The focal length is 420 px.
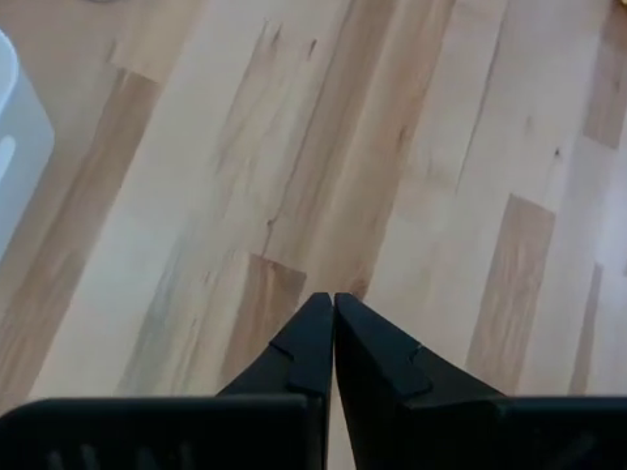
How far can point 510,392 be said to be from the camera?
12.21 inches

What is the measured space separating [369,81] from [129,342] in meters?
0.244

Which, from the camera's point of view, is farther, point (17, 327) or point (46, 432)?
point (17, 327)

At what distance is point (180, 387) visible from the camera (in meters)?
0.253

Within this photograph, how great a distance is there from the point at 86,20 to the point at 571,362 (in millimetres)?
420

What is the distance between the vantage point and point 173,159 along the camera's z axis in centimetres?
27.0

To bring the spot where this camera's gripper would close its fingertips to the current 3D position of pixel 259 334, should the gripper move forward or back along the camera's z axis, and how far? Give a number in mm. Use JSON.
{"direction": "forward", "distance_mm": 160}

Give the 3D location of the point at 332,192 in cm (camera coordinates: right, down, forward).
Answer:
(1.3, -2.9, 29.6)

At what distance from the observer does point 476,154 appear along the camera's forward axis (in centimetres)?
33.1

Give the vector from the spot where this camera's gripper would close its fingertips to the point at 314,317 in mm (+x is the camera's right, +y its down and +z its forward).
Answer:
(-5, -3, -21)

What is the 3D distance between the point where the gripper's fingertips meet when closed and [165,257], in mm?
180

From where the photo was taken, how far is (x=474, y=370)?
12.03 inches

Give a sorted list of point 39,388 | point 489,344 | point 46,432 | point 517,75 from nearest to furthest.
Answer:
1. point 46,432
2. point 39,388
3. point 489,344
4. point 517,75

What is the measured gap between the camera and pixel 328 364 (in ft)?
0.225

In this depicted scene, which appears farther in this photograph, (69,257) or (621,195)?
(621,195)

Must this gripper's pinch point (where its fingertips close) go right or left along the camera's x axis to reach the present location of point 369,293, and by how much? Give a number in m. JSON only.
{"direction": "right", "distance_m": 0.033}

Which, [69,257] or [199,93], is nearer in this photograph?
[69,257]

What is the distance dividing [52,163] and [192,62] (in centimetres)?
11.2

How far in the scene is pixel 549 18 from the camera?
36.9 cm

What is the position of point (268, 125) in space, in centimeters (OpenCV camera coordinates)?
(-3.1, -7.5, 29.0)

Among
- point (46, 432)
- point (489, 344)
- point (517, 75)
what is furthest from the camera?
point (517, 75)

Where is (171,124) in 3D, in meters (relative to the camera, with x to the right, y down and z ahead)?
(-0.093, -0.072, 0.273)

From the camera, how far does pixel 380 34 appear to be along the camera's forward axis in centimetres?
32.4

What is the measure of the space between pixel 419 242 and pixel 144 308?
192mm

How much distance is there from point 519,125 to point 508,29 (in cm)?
8.4

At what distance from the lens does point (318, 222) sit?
0.952 ft

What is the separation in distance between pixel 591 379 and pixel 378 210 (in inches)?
8.27
